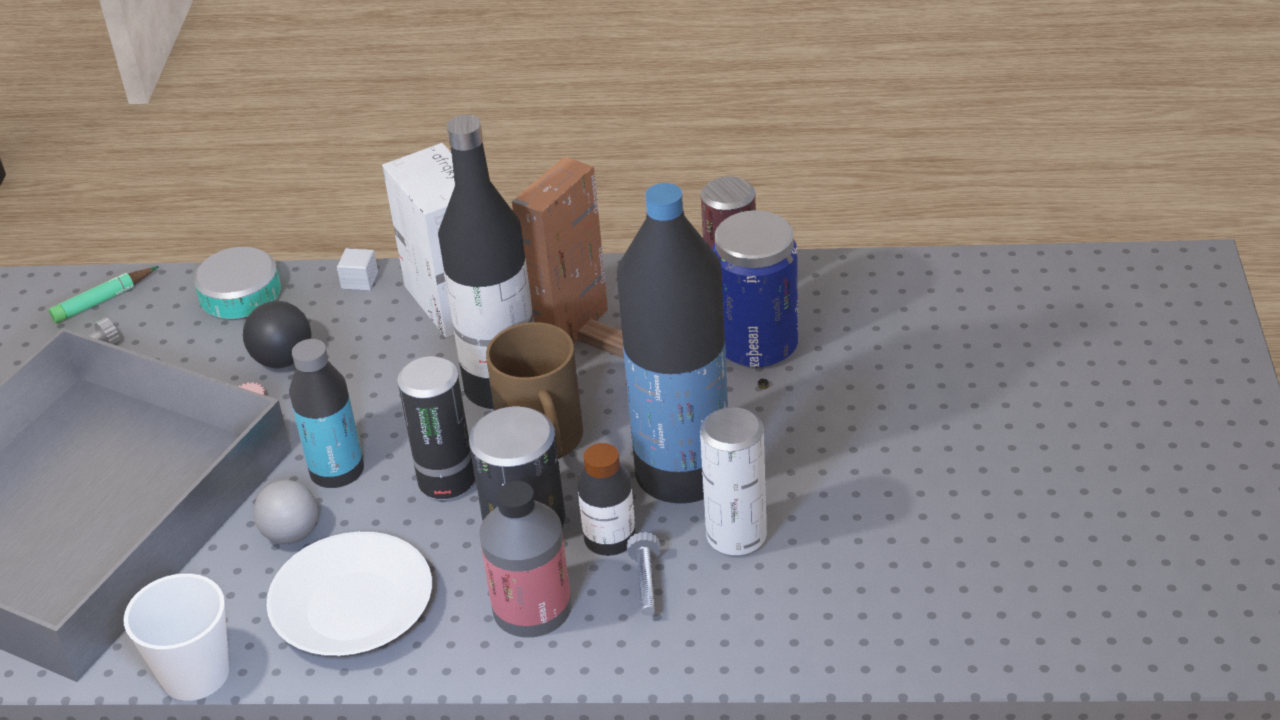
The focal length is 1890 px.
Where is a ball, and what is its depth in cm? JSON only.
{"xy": [275, 333], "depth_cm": 183.5}
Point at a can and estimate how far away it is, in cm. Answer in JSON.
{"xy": [436, 427], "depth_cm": 166.1}
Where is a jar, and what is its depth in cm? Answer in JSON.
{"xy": [758, 287], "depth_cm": 176.3}
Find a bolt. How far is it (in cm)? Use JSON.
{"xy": [645, 555], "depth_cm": 162.9}
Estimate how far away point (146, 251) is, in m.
3.198
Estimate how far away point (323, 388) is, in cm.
167.7
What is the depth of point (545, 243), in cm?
177.3
